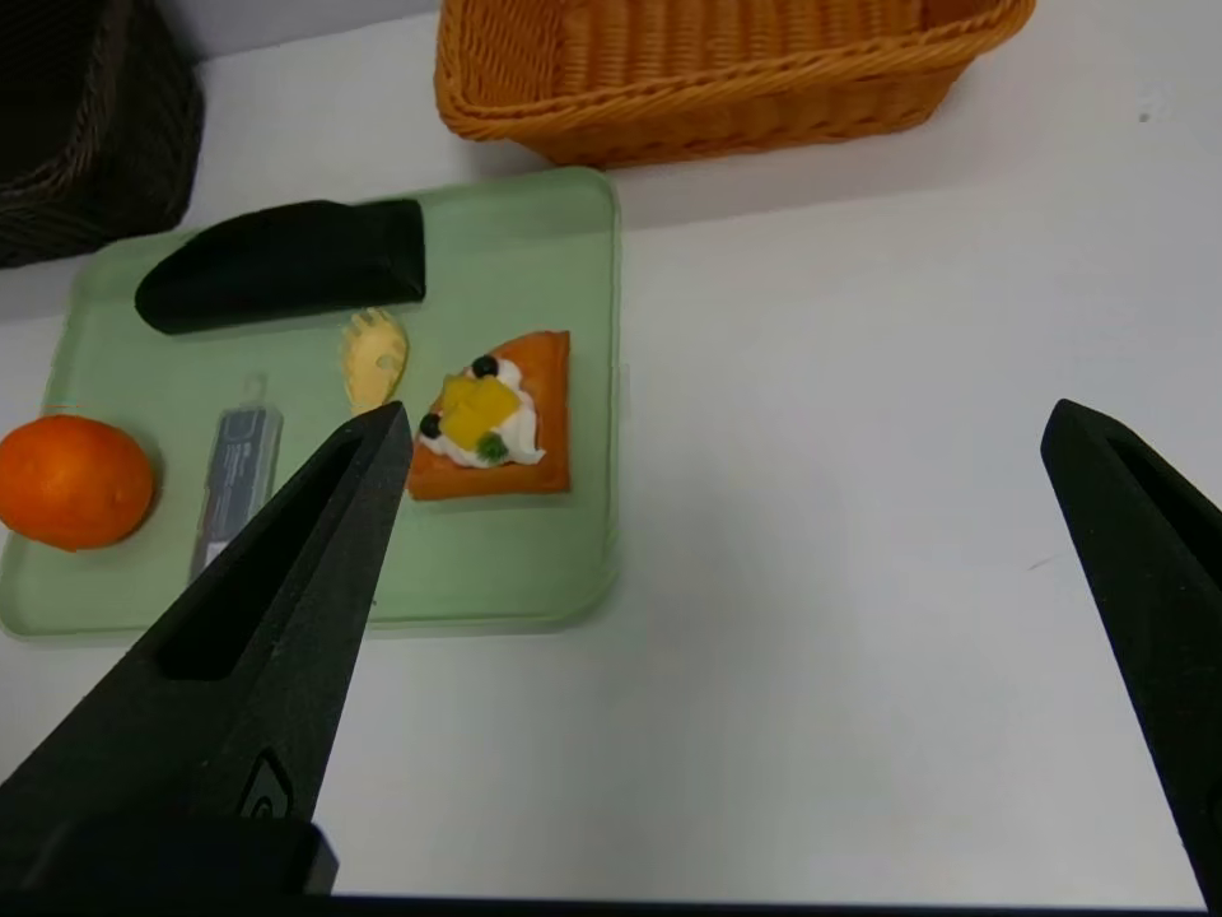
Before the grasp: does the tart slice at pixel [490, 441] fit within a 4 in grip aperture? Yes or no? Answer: yes
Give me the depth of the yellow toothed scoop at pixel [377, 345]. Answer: about 18.3 in
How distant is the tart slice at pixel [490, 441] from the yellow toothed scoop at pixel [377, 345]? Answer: about 4.8 in
